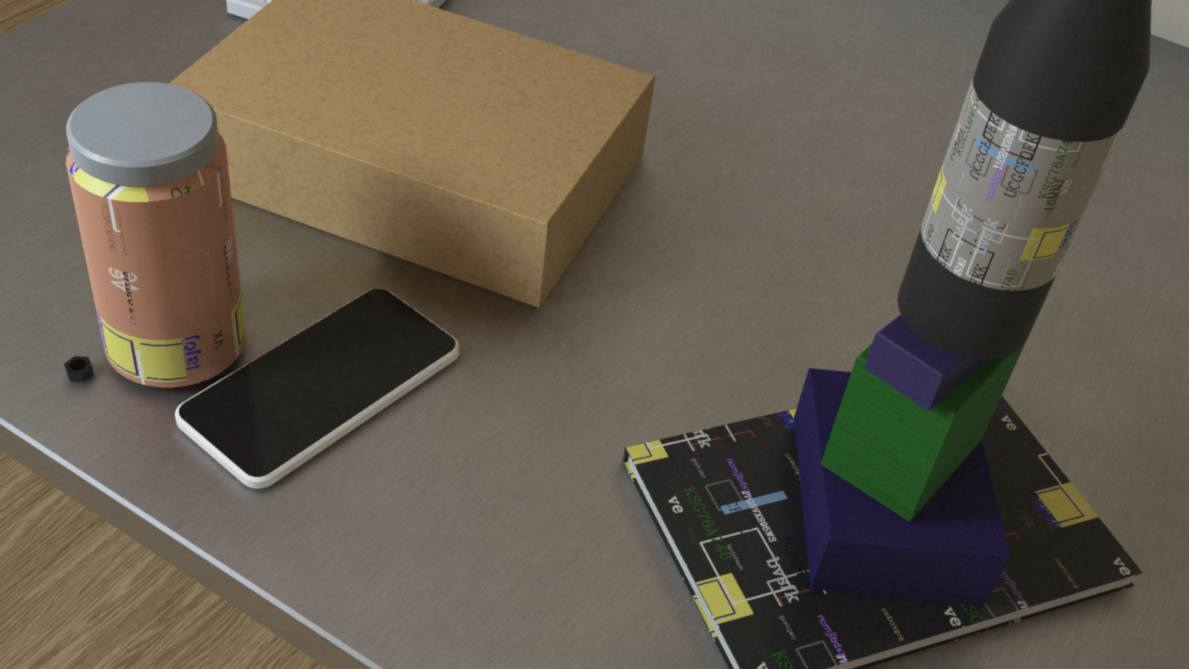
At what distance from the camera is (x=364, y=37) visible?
2.870ft

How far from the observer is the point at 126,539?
1772mm

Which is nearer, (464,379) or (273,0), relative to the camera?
(464,379)

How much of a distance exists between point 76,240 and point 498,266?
253mm

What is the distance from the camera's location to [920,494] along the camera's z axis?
0.627 metres

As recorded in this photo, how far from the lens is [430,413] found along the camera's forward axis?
731 mm

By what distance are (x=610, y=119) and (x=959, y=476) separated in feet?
1.037

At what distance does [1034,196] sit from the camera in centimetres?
52.2

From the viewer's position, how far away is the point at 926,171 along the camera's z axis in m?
0.944

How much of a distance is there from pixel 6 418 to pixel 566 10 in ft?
1.775

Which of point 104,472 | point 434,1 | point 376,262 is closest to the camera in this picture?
point 104,472

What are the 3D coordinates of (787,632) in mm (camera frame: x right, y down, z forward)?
(91, 141, 638)

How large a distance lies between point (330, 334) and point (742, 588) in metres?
0.272

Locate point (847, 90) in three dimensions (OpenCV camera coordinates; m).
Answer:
(0.189, -0.183, 1.009)

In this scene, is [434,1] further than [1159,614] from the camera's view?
Yes

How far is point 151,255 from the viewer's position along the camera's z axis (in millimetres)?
654

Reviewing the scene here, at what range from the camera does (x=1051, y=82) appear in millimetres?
490
